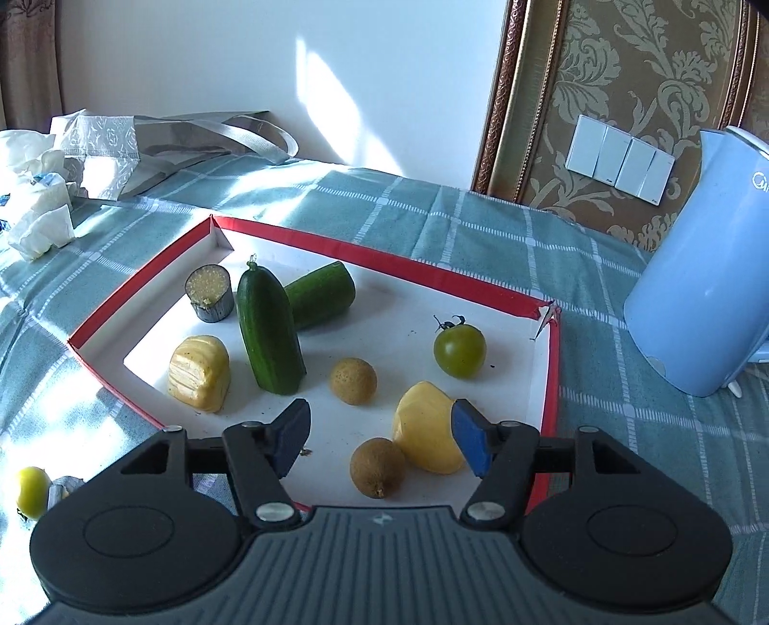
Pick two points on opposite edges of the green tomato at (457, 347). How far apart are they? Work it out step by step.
Real size ≈ 3.5 cm
Edge pixels: (432, 347), (486, 347)
Size in the image = 486 - 432 = 54 px
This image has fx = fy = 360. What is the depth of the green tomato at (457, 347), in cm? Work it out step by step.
Distance from the camera = focal length · real size / size in the image = 360 · 3.5 / 54 = 23.3 cm
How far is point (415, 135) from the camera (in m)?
0.572
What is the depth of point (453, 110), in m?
0.517
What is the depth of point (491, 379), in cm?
23.7
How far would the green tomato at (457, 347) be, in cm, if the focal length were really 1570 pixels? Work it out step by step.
Distance from the camera = focal length · real size / size in the image = 1570 · 3.5 / 54 = 101.8 cm
